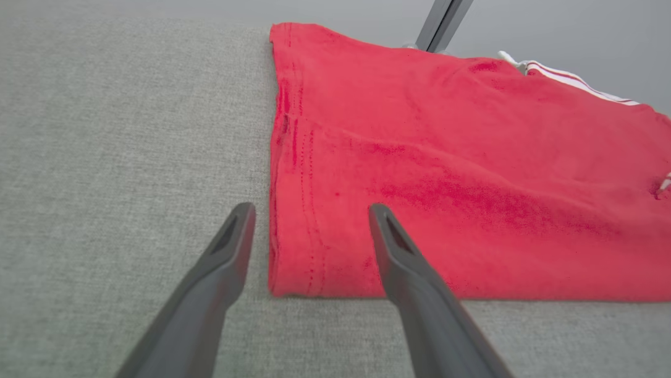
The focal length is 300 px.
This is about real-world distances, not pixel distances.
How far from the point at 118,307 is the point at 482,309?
0.15 metres

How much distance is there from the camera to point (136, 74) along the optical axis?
0.18m

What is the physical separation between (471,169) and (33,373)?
0.673ft

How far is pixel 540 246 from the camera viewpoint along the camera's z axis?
0.530 ft

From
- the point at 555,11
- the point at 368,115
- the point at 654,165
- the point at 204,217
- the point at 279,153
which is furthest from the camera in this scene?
the point at 555,11

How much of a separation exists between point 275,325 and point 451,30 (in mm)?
620

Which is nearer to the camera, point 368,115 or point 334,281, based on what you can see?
point 334,281

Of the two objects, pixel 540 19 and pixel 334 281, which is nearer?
pixel 334 281

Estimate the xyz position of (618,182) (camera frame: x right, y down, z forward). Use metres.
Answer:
(0.201, -0.005, 0.216)

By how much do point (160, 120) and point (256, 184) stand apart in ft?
0.23

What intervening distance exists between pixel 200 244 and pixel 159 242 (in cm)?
1.7

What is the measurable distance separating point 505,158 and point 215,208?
0.18m

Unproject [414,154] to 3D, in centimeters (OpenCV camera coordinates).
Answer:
(4.4, -1.9, 17.1)

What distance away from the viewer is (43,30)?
20.0 cm

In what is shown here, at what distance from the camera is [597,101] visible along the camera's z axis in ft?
1.00

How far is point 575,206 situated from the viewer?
0.17m

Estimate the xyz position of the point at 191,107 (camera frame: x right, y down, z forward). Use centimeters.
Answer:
(-8.5, -4.8, 17.4)

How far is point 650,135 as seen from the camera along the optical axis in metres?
0.28

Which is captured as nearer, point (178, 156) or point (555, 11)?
point (178, 156)

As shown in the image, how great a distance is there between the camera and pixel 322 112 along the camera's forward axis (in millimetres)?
193

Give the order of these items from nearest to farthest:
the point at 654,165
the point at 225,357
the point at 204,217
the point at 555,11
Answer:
the point at 225,357
the point at 204,217
the point at 654,165
the point at 555,11

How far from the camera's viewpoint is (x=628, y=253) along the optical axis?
0.17m

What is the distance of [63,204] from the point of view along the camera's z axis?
12.3 centimetres
